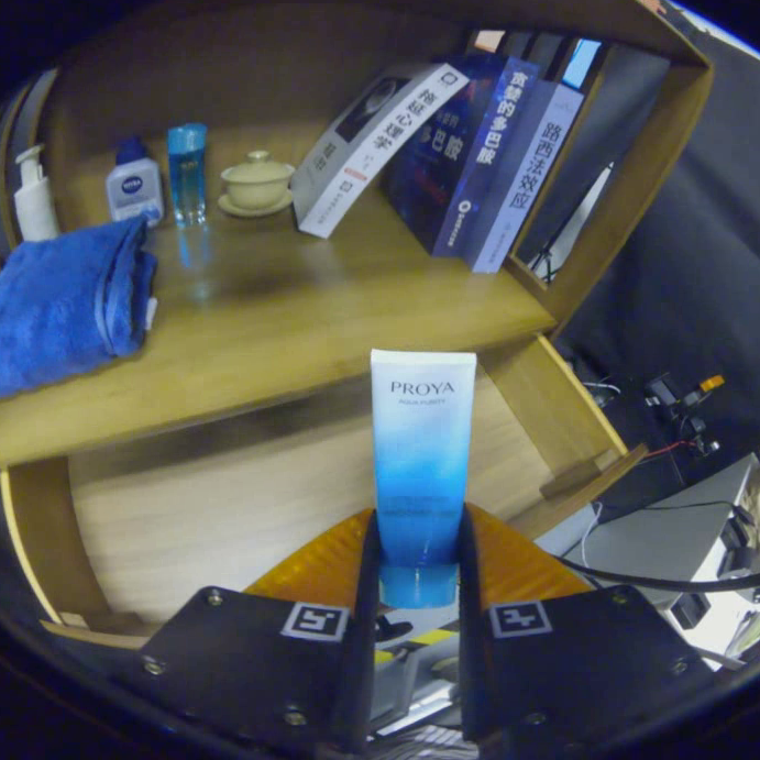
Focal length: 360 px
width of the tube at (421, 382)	0.033 m.
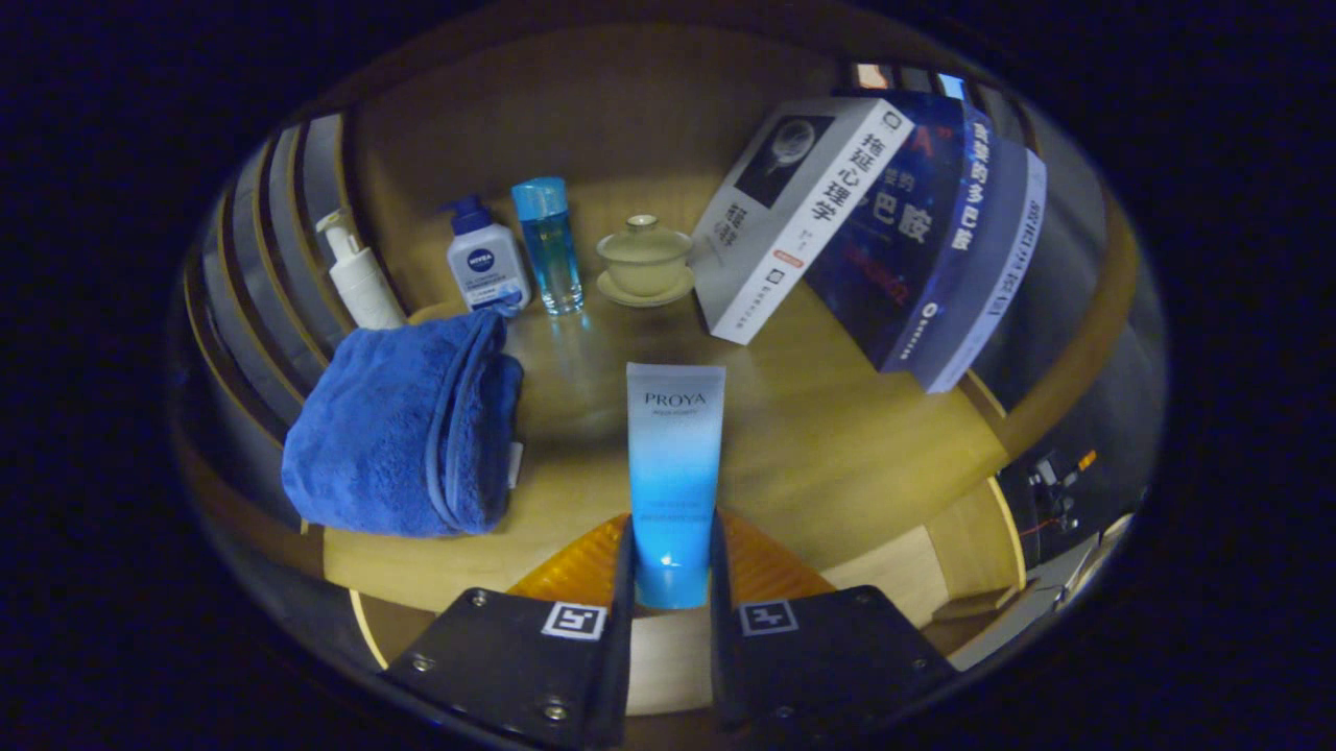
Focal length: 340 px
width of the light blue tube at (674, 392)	0.032 m.
